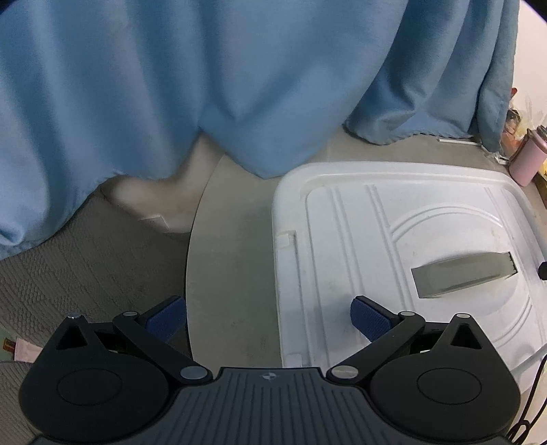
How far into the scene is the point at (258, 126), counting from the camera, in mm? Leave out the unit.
462
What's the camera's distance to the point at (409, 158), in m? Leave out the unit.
0.559
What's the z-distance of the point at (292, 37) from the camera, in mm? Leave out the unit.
345
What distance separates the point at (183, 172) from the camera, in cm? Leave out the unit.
65.6
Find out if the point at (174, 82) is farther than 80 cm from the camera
no
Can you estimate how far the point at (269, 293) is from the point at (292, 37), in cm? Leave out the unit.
43.3
